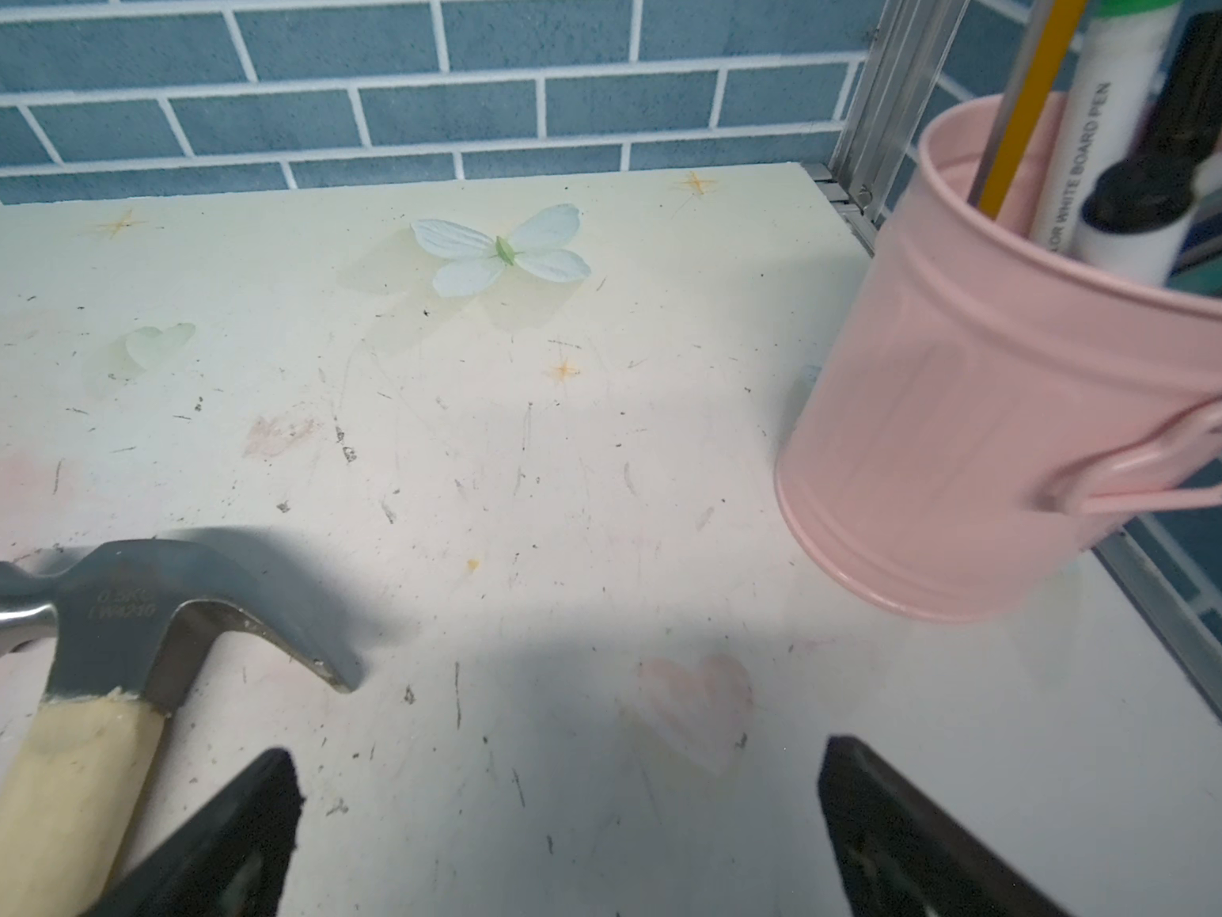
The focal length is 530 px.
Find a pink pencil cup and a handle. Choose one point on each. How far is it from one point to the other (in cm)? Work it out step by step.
Pink pencil cup: pixel (1026, 390), depth ≈ 11.8 cm
Handle: pixel (40, 859), depth ≈ 13.3 cm
Gap in the image plane ≈ 25.7 cm
Depth gap = 13.3 - 11.8 = 1.5 cm
Straight-line distance = √(gap in the image plane² + depth gap²) = √(25.7² + 1.5²) = 25.7 cm
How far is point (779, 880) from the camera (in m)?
0.140
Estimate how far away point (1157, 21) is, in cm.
12.4
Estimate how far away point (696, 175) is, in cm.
37.3
